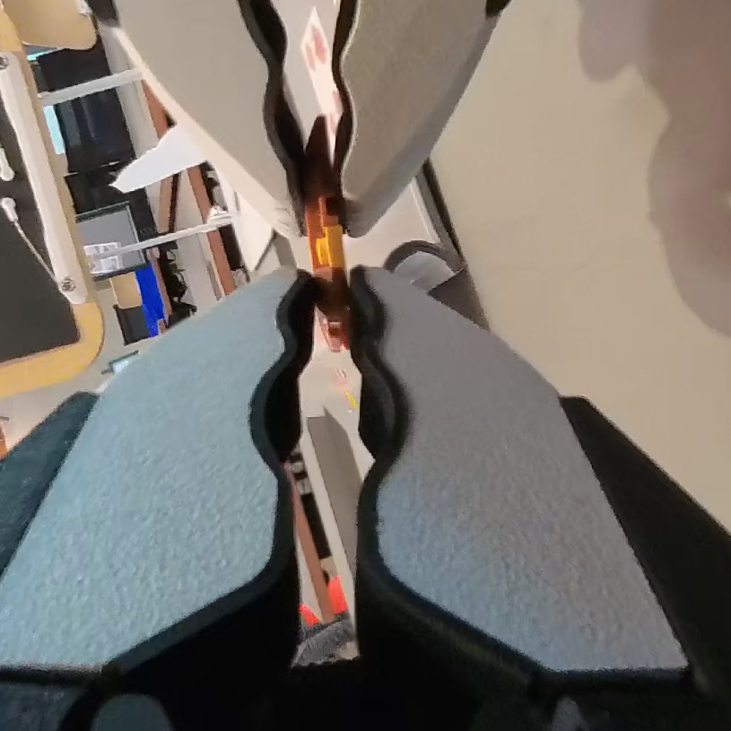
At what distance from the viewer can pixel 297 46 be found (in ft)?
1.204

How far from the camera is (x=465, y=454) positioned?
0.087 metres

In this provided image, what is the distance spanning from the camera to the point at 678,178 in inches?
6.55

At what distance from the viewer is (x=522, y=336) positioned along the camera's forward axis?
252 millimetres

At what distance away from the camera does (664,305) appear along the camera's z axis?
0.183 metres

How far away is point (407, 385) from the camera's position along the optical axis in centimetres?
9.7

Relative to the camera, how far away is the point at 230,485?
0.265ft

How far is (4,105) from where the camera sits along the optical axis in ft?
1.912

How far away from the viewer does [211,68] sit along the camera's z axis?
0.120 meters
